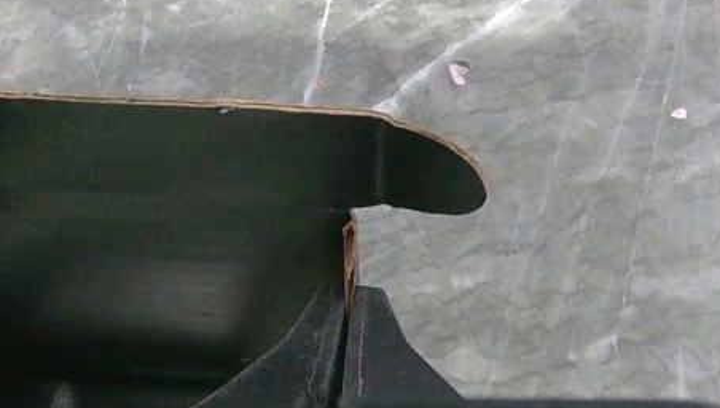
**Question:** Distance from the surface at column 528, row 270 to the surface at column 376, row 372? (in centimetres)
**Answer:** 14.3 cm.

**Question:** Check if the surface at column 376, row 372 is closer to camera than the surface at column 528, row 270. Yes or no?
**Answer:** Yes.

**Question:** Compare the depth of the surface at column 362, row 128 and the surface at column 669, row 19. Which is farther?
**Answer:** The surface at column 669, row 19.

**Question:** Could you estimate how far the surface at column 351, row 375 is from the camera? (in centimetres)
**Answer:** 9.2 cm.

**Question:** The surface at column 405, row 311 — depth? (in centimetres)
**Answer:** 22.6 cm.

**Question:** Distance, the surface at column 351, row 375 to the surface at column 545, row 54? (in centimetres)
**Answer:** 17.9 cm.

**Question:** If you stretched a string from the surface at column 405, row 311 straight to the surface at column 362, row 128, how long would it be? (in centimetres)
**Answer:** 12.1 cm.

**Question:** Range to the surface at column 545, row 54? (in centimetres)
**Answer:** 24.1 cm.

